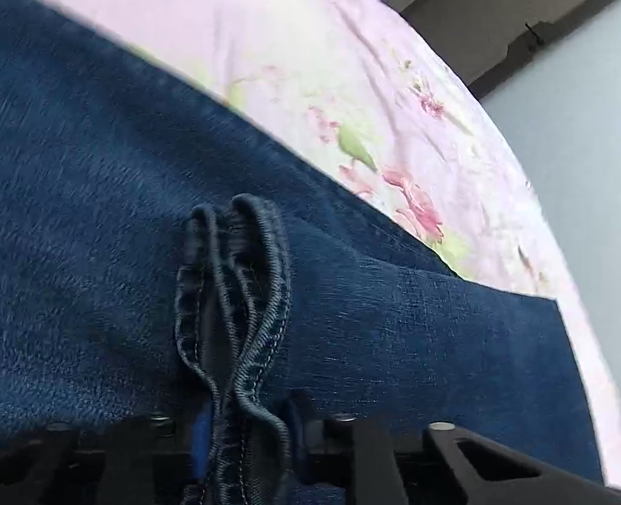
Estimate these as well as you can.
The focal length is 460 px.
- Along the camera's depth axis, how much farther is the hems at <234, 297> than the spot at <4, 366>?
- 5.5cm.
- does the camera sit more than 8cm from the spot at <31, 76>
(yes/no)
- Yes.
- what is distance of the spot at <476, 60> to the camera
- 246.0cm.
